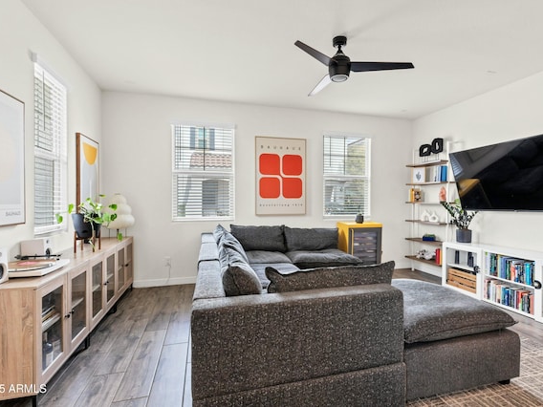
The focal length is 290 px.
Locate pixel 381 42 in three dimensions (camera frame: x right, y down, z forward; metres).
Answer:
(1.06, -1.54, 2.78)

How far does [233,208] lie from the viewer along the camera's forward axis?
4.67 meters

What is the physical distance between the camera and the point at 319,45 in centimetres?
285

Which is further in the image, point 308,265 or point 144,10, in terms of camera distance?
point 308,265

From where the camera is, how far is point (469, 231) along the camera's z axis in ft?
13.1

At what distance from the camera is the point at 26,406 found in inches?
72.1

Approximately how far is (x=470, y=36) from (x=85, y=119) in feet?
13.7

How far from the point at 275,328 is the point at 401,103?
423 centimetres

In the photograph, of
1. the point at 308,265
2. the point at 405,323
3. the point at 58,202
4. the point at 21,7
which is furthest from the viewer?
the point at 308,265

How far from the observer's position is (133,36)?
2.78 meters

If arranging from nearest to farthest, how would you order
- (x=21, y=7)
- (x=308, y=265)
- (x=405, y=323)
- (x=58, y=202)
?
(x=405, y=323) < (x=21, y=7) < (x=58, y=202) < (x=308, y=265)

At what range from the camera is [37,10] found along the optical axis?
2.44 metres

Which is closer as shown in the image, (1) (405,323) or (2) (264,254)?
(1) (405,323)

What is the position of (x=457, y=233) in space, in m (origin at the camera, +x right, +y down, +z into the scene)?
(2.66, 0.43, 4.09)

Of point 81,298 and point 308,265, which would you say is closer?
point 81,298

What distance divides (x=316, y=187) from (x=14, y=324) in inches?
160

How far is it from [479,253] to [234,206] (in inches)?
135

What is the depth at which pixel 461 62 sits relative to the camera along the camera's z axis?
3.10 m

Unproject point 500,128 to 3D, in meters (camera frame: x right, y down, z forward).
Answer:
(3.04, -0.99, 3.76)

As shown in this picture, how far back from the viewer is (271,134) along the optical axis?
189 inches

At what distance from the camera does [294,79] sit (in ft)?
12.1

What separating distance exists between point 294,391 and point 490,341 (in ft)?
4.34

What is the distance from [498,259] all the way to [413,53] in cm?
261
